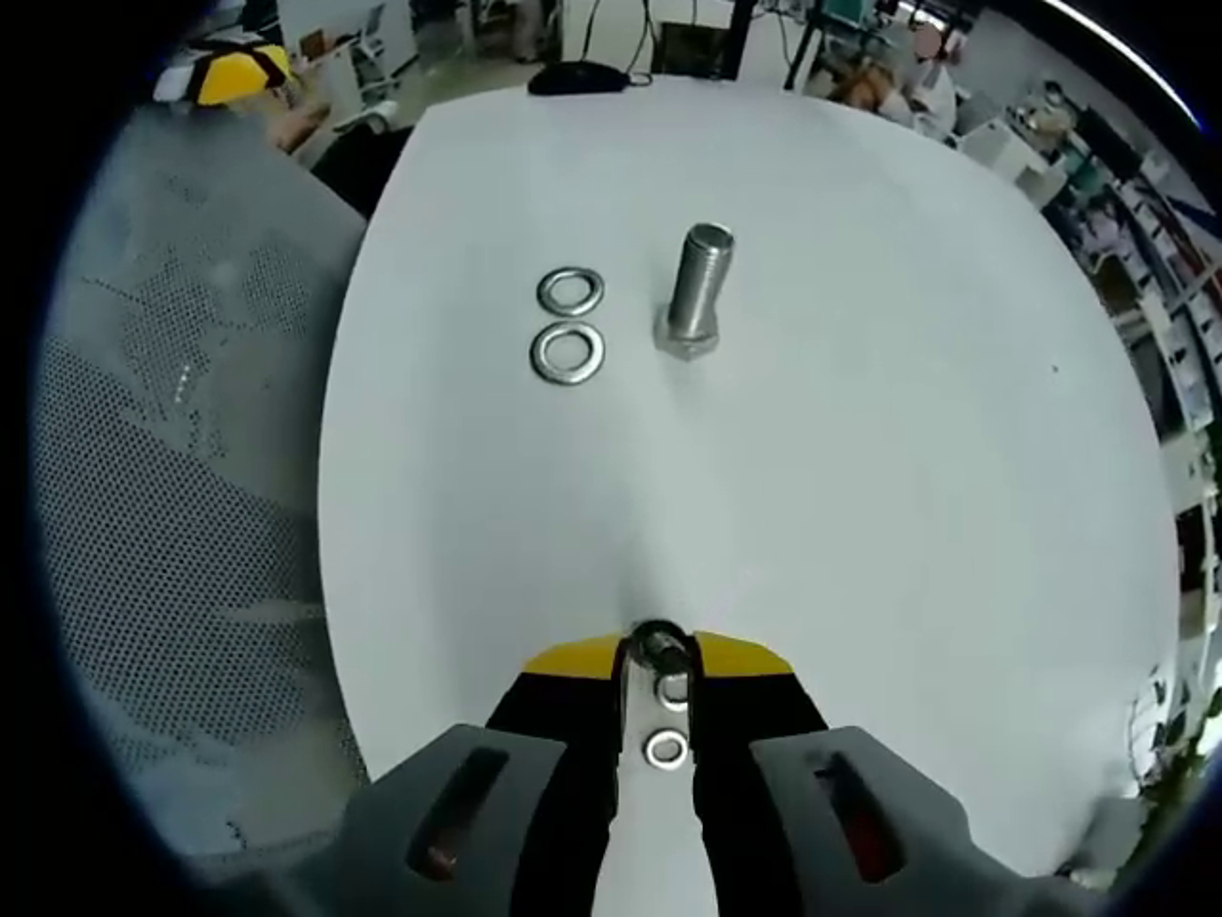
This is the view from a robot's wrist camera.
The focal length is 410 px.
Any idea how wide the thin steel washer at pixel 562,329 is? 3.5 cm wide.
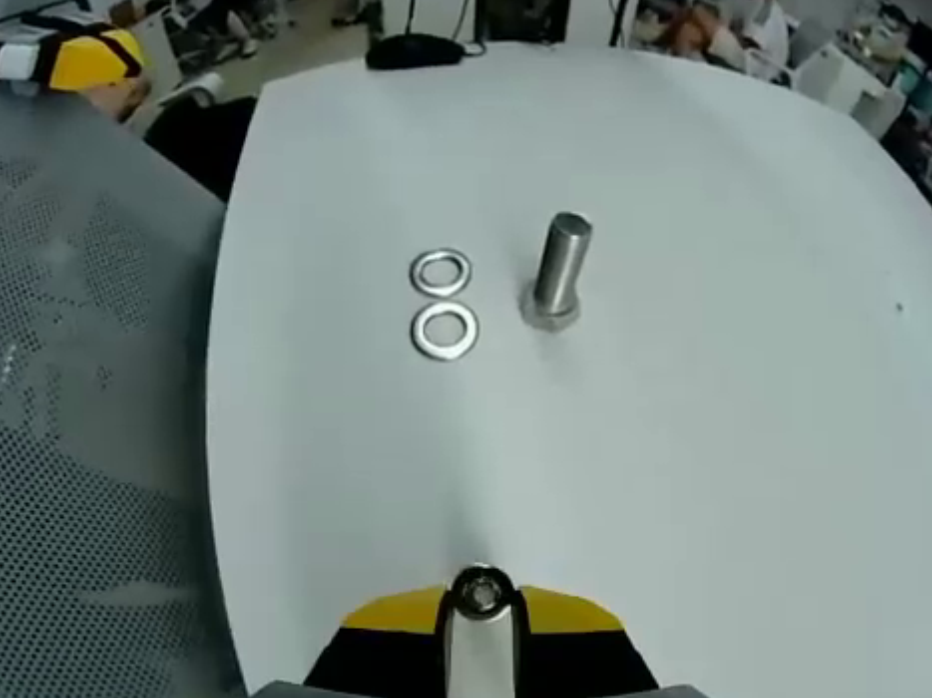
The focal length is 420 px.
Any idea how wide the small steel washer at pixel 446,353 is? 3.5 cm wide.
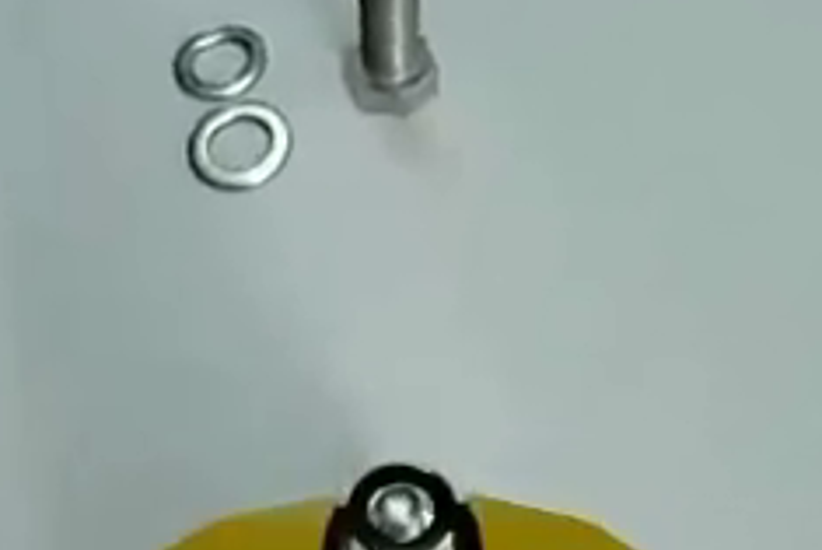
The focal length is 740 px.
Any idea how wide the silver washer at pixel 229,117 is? 3.4 cm wide.
